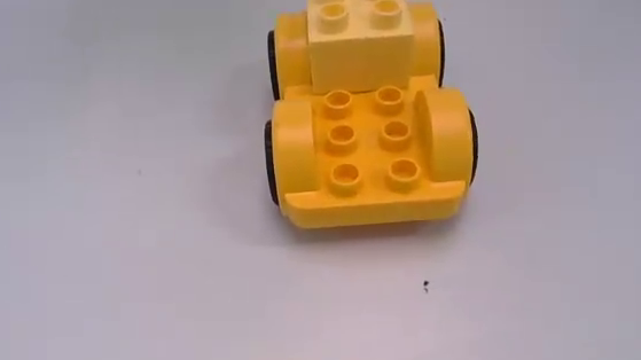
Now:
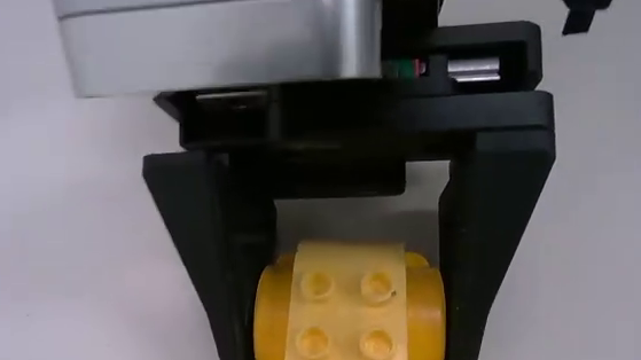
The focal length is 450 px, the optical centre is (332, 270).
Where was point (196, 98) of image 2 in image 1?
moved
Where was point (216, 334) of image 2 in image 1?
moved
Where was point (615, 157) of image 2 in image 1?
out of view
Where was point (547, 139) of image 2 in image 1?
moved
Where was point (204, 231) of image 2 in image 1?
out of view
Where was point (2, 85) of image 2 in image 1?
out of view
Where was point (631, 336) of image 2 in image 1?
[581, 39]
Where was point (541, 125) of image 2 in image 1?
moved
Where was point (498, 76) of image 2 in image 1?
out of view
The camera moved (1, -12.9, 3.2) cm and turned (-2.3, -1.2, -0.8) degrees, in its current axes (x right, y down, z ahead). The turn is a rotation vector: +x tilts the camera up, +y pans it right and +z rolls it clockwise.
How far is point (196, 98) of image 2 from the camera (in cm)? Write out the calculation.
Match in image 1: it moved, so can't triangulate
Depth by eye ≈ 11.0 cm
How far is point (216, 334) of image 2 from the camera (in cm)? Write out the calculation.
Match in image 1: it moved, so can't triangulate
Depth by eye ≈ 12.7 cm
